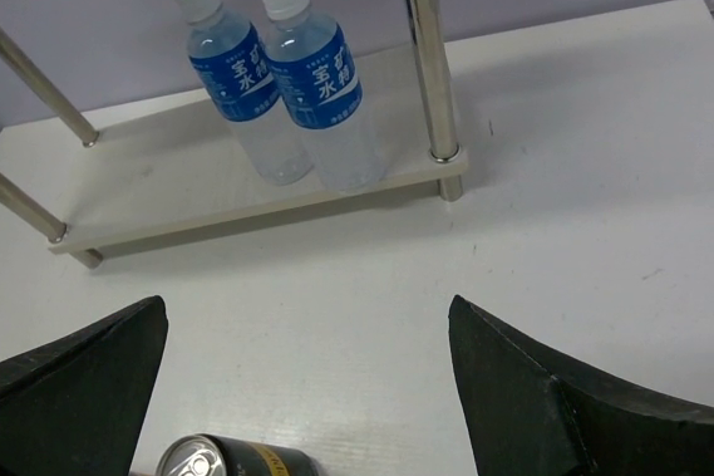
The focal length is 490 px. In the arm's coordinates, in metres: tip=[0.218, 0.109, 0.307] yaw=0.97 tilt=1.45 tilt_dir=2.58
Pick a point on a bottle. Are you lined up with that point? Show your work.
Bottle: at (225, 45)
Going straight down, the gripper lands at: (439, 467)
Gap right in the image ≈ -0.104 m
Gap up in the image ≈ 0.283 m
Image right, in the arm's axes = (cos(yaw), sin(yaw)) = (cos(0.97), sin(0.97)) = (0.565, 0.825)
Image up, in the arm's axes = (-sin(yaw), cos(yaw)) = (-0.825, 0.565)
Move = gap right × image right + gap up × image up = -0.104 × (0.565, 0.825) + 0.283 × (-0.825, 0.565) = (-0.292, 0.074) m
Goal = tip + move = (0.218, 0.109) + (-0.292, 0.074) = (-0.074, 0.183) m
Length of the move = √((-0.292)² + 0.074²) = 0.301 m
Lined up (within 0.02 m)? 0.301 ≥ 0.02, so no
